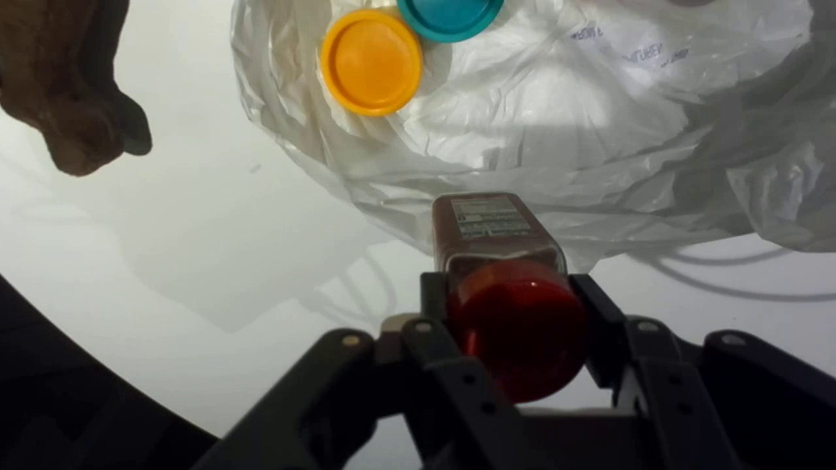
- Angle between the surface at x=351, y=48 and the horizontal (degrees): 5
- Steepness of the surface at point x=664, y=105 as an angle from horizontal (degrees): 2
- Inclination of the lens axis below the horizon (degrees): 54
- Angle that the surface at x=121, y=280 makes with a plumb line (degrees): 90
